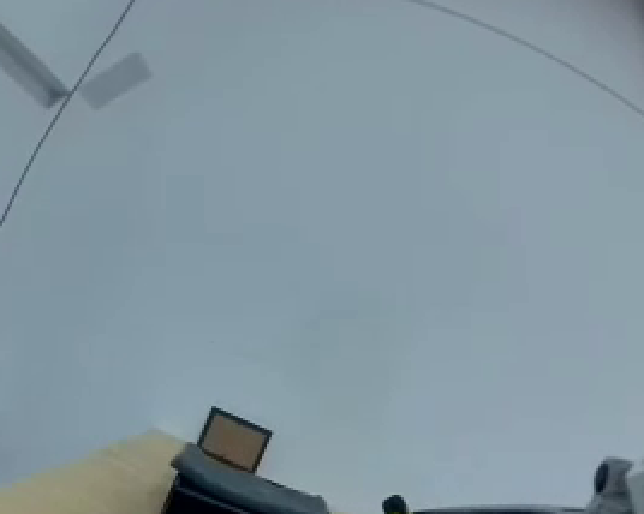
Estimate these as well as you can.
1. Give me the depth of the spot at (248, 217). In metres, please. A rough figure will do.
~0.86 metres
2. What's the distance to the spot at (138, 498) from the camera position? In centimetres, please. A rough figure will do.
~38 centimetres
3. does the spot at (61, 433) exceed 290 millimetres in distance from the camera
Yep
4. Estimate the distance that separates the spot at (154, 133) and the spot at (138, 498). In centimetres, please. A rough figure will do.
~88 centimetres
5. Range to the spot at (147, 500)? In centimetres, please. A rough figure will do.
~39 centimetres
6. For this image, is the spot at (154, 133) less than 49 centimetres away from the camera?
Nope
